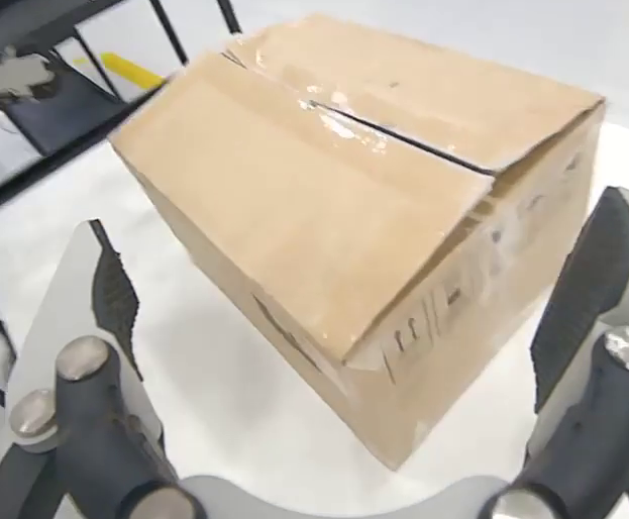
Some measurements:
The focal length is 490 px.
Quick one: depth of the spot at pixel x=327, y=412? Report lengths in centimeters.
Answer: about 39.5 cm
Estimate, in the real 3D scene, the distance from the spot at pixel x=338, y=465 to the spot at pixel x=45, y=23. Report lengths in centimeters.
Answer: about 72.2 cm
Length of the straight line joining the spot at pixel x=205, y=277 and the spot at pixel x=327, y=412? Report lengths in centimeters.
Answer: about 19.2 cm
